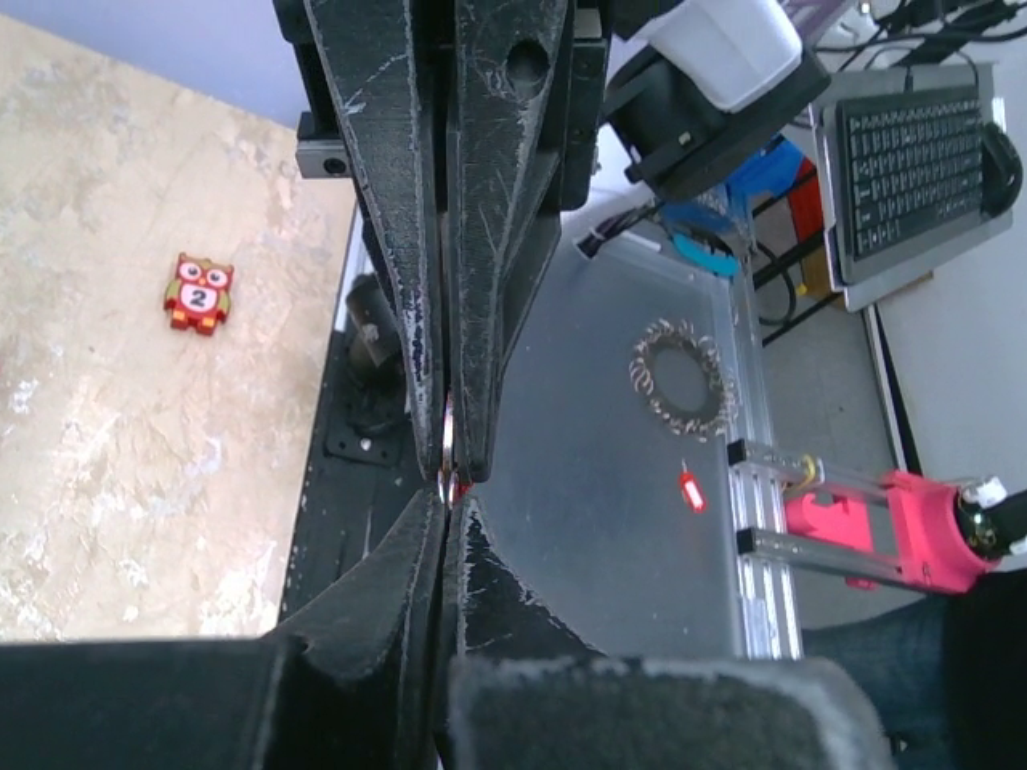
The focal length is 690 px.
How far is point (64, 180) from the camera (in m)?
0.620
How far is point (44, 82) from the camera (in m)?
0.648
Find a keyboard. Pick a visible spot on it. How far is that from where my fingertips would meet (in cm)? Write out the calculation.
Where the fingertips would meet: at (448, 504), depth ≈ 14.8 cm
Keyboard: at (907, 132), depth ≈ 61.8 cm
Forward = object depth - fingertip depth = 61.8 - 14.8 = 47.0 cm
Right of the fingertips ≈ 39.0 cm
Down from the fingertips ≈ -25.8 cm
Total distance = sqrt(forward^2 + right^2 + down^2) = sqrt(47.0^2 + 39.0^2 + (-25.8)^2) = 66.3 cm
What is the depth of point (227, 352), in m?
0.627
